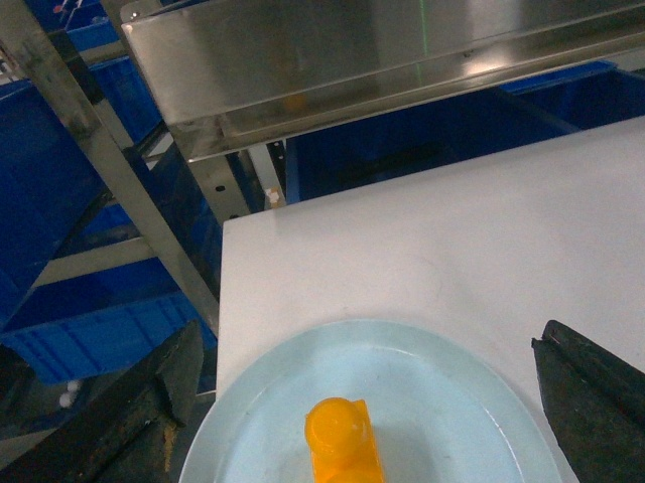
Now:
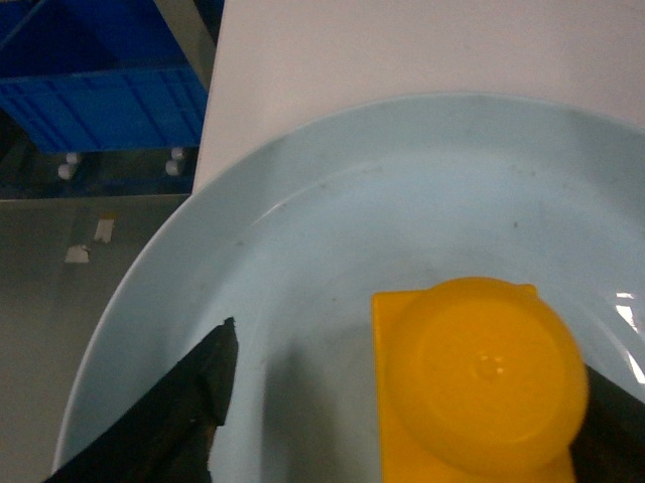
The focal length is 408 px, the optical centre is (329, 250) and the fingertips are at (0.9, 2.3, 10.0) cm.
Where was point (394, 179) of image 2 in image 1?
[318, 364]
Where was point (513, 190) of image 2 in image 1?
[375, 359]
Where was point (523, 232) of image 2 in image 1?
[383, 379]
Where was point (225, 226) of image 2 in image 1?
[239, 403]
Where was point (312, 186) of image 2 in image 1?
[280, 376]
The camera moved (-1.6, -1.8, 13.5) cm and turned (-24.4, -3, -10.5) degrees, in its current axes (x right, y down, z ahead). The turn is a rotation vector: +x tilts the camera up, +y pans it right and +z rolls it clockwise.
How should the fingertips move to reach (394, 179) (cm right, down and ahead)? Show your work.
In image 1: (318, 364)
Lens distortion: small
Corrected for the turn = (318, 364) rotated by (24.4, 3, 10.5) degrees = (335, 186)
Shift in x = 335 - 394 = -59 px
Pixels from centre = 335 - 329 = 6 px
Depth = (focal length · move right - pixels from centre · move ahead) / shift = (408 · (-1.6) - 6 · 13.5) / (-59) = (-652.8 - 81) / (-59) = -733.8 / (-59) = 12.4 cm
Right of the camera = (x - centre x) · depth / focal length = (394 - 329) · 12.4 / 408 = 2.0 cm
Down from the camera = (y - centre y) · depth / focal length = (179 - 250) · 12.4 / 408 = -2.2 cm
Offset = (right, down, depth) - fingertips = (2.0, -2.2, 12.4) - (0.9, 2.3, 10.0) = (1.1, -4.5, 2.4) cm
Would closing now pinch that exact spot? no
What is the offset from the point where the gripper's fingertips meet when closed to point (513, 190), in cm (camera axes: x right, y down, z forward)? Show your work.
In image 1: (375, 359)
Lens distortion: small
Corrected for the turn = (375, 359) rotated by (24.4, 3, 10.5) degrees = (391, 192)
Shift in x = 391 - 513 = -122 px
Pixels from centre = 391 - 329 = 62 px
Depth = (focal length · move right - pixels from centre · move ahead) / shift = (408 · (-1.6) - 62 · 13.5) / (-122) = (-652.8 - 837) / (-122) = -1489.8 / (-122) = 12.2 cm
Right of the camera = (x - centre x) · depth / focal length = (513 - 329) · 12.2 / 408 = 5.5 cm
Down from the camera = (y - centre y) · depth / focal length = (190 - 250) · 12.2 / 408 = -1.8 cm
Offset = (right, down, depth) - fingertips = (5.5, -1.8, 12.2) - (0.9, 2.3, 10.0) = (4.6, -4.1, 2.2) cm
Would closing now pinch that exact spot? no
